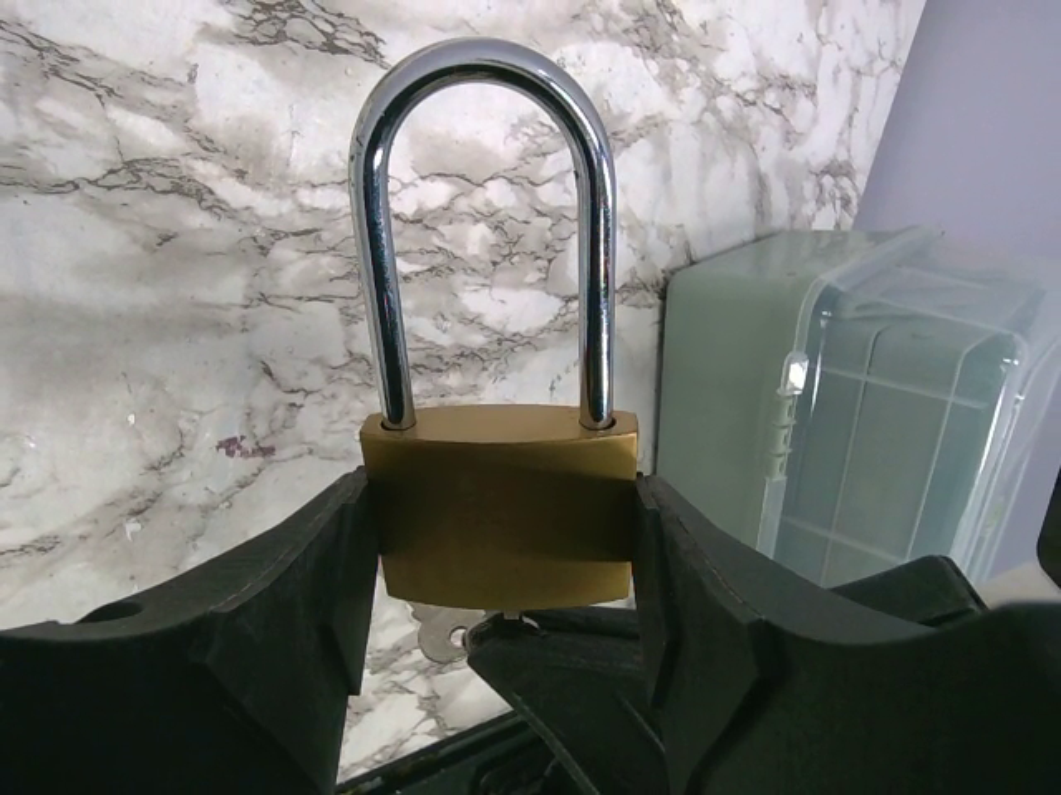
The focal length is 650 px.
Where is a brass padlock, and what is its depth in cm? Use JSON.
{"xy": [503, 504], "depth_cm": 13.5}
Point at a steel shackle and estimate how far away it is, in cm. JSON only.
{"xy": [455, 62], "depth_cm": 10.2}
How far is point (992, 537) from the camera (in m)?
0.46
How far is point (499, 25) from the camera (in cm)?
29.8
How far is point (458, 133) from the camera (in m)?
0.30
